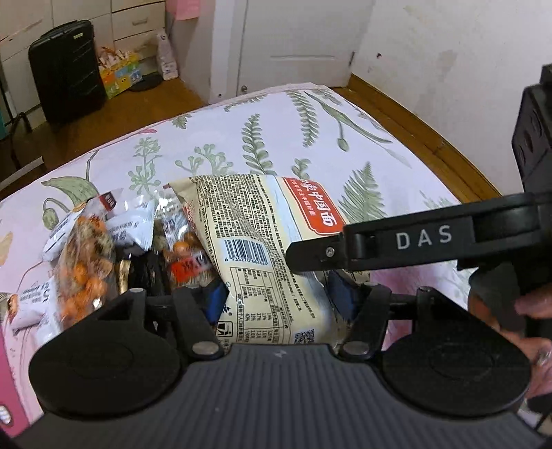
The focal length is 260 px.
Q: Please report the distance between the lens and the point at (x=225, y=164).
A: The depth is 11.9 inches.
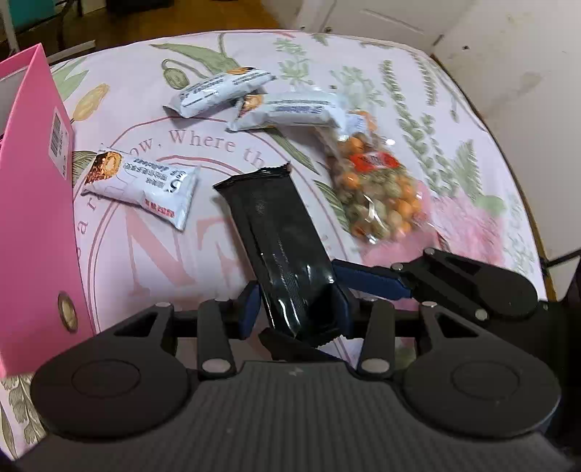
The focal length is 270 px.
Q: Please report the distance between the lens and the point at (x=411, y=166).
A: The depth is 11.0 inches.
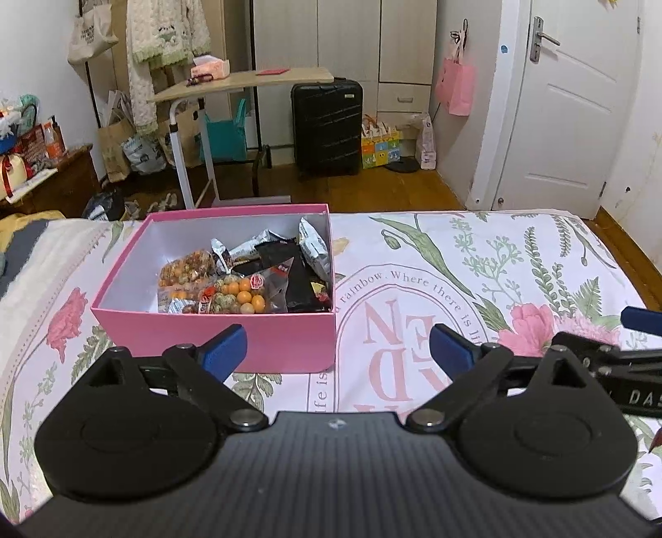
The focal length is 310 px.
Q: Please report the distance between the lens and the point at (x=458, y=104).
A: The depth is 50.2 inches.
